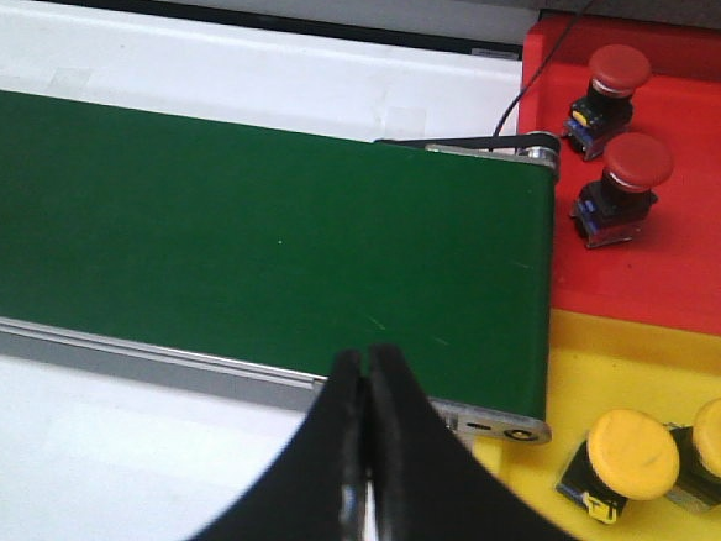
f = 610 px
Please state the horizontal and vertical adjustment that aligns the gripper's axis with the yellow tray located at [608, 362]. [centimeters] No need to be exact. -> Move the gripper 14 cm right and 13 cm down.
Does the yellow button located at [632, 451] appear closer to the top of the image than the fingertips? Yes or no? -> No.
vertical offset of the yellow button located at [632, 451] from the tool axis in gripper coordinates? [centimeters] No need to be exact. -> Move the gripper 11 cm down.
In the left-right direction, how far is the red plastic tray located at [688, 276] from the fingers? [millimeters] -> Approximately 204 mm right.
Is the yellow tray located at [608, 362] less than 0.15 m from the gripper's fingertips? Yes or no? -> No.
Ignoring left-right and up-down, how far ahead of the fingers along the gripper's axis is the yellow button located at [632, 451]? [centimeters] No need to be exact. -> Around 12 cm forward.
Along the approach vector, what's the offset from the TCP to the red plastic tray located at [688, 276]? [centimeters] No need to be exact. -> Something like 26 cm.
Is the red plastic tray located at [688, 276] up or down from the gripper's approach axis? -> You'd move down.
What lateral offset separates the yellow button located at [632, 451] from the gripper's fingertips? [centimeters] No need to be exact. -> 11 cm right.
